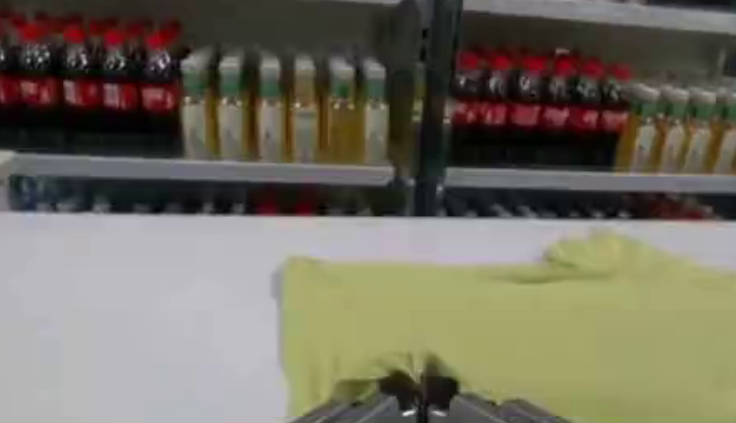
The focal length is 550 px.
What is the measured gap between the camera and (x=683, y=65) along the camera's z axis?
1.573 meters

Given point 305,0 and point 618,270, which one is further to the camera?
point 305,0

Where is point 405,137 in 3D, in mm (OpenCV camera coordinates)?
(76, -147, 1115)

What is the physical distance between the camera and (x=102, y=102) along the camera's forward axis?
108.4 centimetres

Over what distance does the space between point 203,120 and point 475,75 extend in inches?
22.16

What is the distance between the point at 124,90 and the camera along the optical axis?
1.084 metres

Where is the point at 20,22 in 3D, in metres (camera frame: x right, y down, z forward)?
(-0.657, -0.356, 1.082)

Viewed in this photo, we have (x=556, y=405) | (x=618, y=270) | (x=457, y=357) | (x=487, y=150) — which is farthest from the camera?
(x=487, y=150)

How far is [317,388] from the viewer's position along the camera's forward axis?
1.150 feet

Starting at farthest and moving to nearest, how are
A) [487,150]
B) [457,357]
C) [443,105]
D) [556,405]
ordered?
[487,150]
[443,105]
[457,357]
[556,405]

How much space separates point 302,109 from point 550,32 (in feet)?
2.361

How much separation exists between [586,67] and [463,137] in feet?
1.040

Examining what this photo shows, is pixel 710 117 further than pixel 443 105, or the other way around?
pixel 710 117

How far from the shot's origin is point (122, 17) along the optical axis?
1312 mm

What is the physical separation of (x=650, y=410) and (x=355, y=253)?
12.63 inches

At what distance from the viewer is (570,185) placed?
4.011 feet

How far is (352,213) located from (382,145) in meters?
0.218

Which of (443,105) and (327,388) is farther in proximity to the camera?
(443,105)

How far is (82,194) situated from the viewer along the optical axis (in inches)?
50.42

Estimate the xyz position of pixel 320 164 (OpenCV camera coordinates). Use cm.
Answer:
(-9.7, -9.6, 115.2)

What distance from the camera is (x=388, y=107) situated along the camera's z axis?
119.7 centimetres

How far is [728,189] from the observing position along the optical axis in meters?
1.279

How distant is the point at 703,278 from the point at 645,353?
20.1cm
